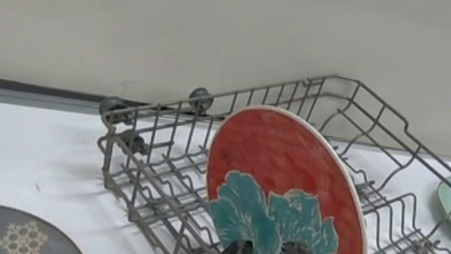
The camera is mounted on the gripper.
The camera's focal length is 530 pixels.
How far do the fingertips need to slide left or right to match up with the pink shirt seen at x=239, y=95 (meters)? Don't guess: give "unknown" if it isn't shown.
unknown

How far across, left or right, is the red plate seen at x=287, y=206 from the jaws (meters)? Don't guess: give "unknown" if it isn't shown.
0.006 m right.

